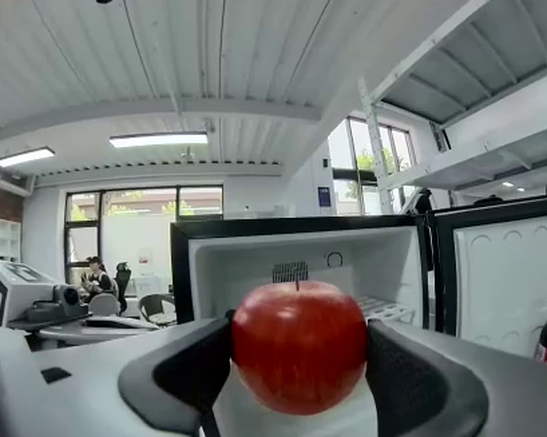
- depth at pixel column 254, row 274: 0.45 meters
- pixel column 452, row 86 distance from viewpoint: 0.61 meters
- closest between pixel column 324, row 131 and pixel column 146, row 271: pixel column 324, row 131
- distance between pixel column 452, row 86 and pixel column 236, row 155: 3.37 meters
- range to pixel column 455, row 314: 0.24 meters
